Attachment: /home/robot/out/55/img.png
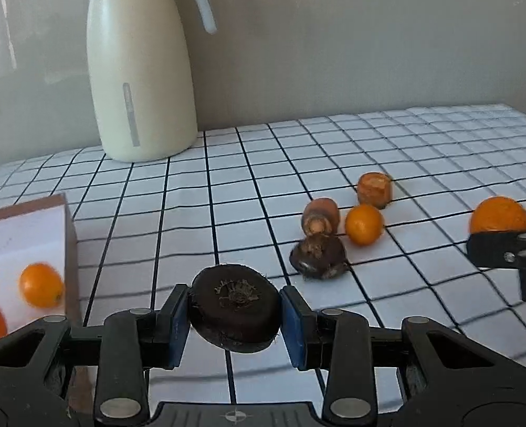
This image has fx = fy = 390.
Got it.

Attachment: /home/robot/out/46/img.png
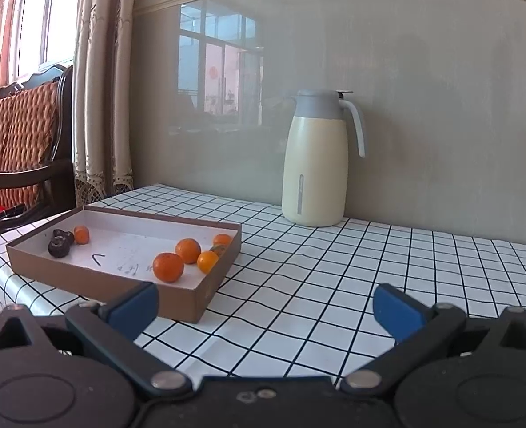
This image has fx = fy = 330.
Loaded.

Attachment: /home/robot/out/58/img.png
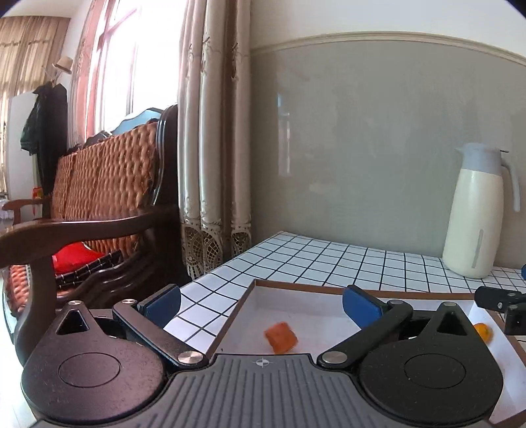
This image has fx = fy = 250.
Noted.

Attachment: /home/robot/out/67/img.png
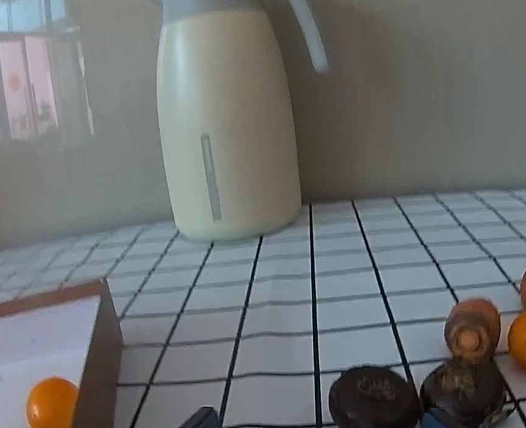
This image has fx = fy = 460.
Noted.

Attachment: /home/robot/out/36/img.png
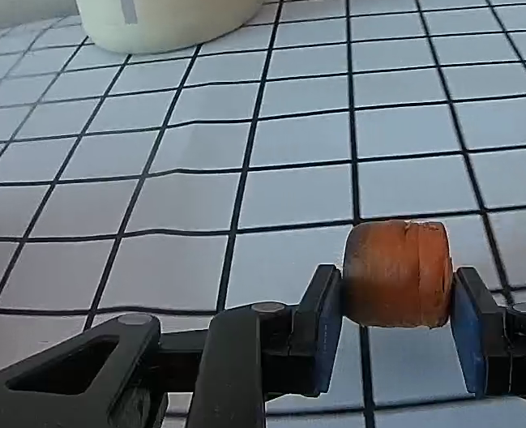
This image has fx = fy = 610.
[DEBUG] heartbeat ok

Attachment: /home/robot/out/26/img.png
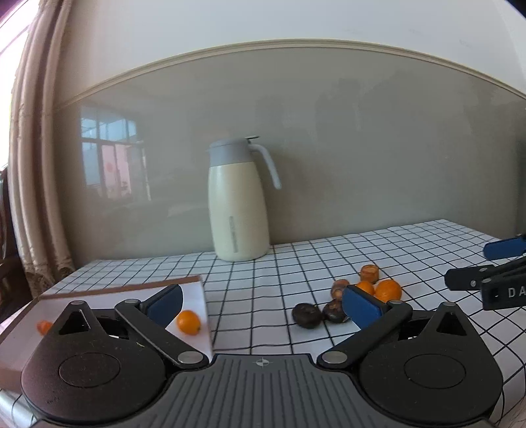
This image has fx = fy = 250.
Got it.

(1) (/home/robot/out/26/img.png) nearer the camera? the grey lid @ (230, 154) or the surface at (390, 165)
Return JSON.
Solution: {"estimate": "grey lid @ (230, 154)"}
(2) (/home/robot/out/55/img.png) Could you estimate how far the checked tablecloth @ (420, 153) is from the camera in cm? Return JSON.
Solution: {"estimate_cm": 45.1}
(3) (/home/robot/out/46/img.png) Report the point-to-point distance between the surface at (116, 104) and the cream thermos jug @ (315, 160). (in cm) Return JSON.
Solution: {"estimate_cm": 61.4}
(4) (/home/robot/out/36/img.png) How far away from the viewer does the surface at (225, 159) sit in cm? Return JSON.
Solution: {"estimate_cm": 27.0}
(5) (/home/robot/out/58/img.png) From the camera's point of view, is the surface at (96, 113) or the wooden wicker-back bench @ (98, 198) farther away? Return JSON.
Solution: {"estimate": "surface at (96, 113)"}
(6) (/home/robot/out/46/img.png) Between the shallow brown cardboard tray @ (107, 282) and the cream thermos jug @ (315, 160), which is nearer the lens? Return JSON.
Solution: {"estimate": "shallow brown cardboard tray"}
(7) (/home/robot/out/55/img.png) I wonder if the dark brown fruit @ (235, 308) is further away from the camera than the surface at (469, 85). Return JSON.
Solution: {"estimate": false}
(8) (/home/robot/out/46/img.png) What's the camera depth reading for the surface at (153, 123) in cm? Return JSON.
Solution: {"estimate_cm": 92.4}
